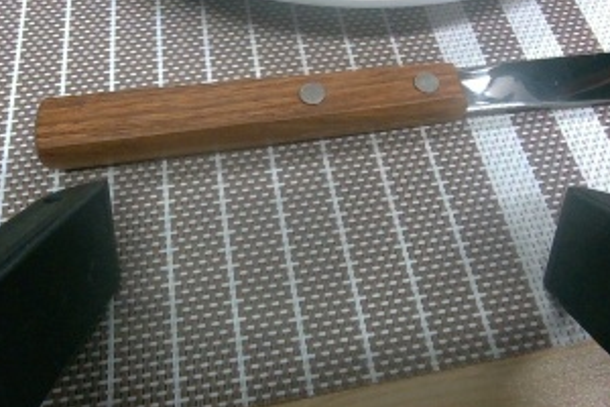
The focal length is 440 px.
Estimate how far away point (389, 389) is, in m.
0.087
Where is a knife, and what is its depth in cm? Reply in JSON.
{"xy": [106, 129], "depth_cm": 9.5}
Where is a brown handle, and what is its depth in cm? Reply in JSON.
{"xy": [137, 125], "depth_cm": 9.6}
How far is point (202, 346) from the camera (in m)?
0.090
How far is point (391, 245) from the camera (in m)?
0.099
